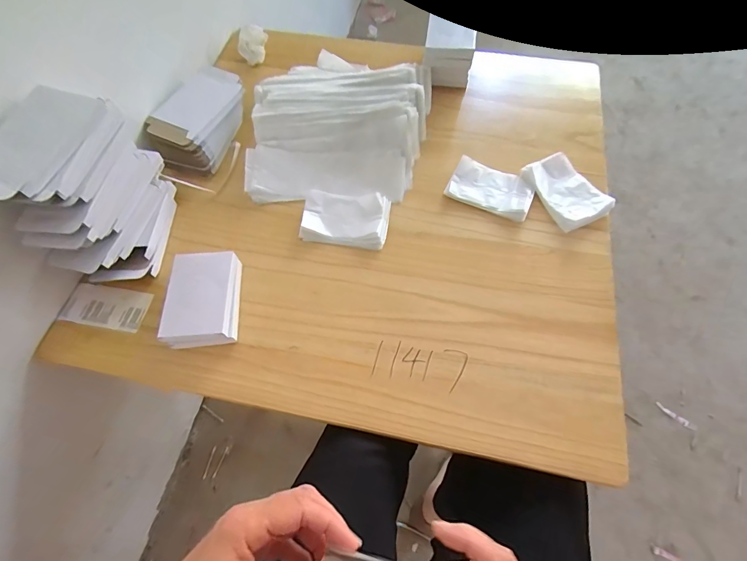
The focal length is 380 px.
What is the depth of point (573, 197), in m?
0.598
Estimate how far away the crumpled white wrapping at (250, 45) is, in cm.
77.6
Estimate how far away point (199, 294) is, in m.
0.505
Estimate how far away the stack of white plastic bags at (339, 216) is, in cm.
59.2
